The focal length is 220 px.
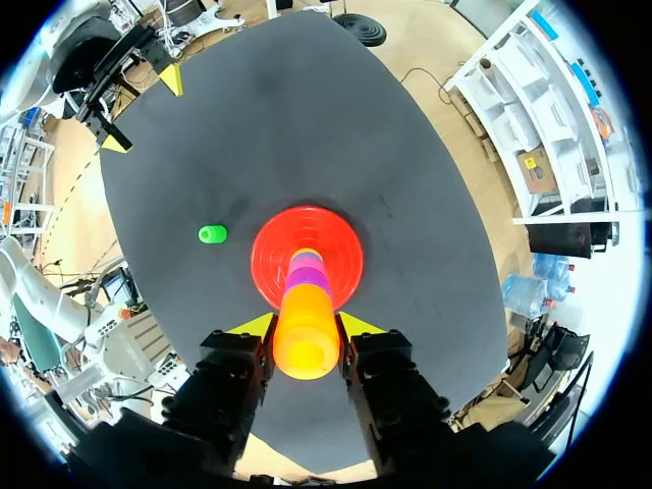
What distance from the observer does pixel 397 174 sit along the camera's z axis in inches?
13.20

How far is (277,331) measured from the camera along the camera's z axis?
0.314 feet

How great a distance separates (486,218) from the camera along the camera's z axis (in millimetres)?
1080

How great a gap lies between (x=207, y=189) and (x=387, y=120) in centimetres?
34.0

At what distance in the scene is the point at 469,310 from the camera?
0.35m

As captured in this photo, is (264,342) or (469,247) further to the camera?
(469,247)

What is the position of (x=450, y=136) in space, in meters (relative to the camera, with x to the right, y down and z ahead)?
(0.882, -0.658, 1.069)

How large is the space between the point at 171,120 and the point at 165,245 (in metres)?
0.25

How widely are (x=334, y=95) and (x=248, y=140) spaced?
0.577 feet

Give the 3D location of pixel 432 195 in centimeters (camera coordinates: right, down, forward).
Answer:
(21.1, -7.6, 33.8)

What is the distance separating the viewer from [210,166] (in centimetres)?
32.7

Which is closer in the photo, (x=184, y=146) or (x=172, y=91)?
(x=172, y=91)

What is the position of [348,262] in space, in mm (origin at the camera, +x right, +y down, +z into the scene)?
(52, 36, 314)

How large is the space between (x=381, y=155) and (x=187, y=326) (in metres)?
0.47

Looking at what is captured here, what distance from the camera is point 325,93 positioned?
32.8 centimetres

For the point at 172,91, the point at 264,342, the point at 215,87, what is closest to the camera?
the point at 264,342

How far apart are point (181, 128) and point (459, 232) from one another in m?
0.57

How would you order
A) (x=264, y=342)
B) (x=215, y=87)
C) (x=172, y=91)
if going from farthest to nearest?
(x=215, y=87), (x=172, y=91), (x=264, y=342)

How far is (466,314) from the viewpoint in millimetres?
346

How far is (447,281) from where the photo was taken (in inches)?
13.49

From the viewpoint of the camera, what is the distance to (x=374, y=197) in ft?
1.10

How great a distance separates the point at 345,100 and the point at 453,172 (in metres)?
0.24

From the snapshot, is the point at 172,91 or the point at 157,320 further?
the point at 157,320
